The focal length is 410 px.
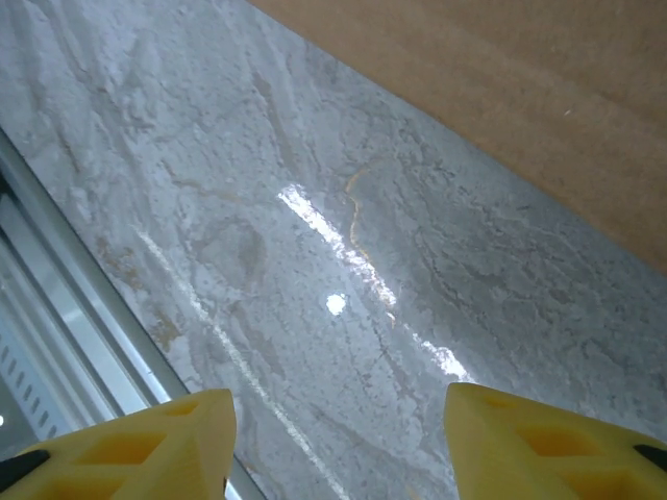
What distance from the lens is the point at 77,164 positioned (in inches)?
8.31

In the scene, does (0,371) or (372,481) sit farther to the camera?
(0,371)

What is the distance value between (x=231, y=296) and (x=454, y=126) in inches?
4.34

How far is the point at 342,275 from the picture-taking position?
0.481 ft

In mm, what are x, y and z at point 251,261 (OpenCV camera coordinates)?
(-34, 5, 165)

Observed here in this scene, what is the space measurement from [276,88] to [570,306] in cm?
12.2

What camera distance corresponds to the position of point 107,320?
216 mm

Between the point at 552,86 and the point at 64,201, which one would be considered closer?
the point at 552,86

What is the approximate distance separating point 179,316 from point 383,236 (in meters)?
0.108

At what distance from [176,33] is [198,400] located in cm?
15.3

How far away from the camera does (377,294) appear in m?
0.141

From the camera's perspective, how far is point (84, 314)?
0.225 m

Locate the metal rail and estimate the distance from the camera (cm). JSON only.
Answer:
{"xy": [42, 313], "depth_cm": 24.6}

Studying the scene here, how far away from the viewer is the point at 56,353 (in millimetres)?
243

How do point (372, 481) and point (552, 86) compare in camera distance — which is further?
point (372, 481)

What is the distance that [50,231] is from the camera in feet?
0.754

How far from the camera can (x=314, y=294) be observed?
15.3 centimetres

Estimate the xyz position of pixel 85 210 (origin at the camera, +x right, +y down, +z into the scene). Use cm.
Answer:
(-13.1, -2.1, 21.2)
